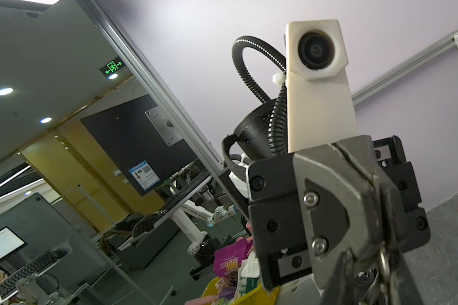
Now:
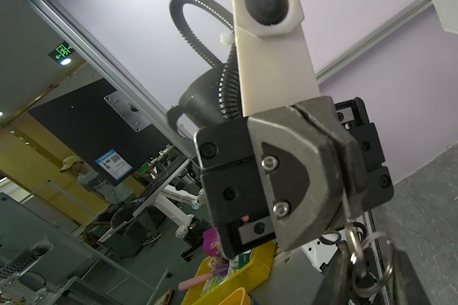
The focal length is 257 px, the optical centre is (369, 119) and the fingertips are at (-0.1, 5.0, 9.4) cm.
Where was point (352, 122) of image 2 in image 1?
[389, 160]
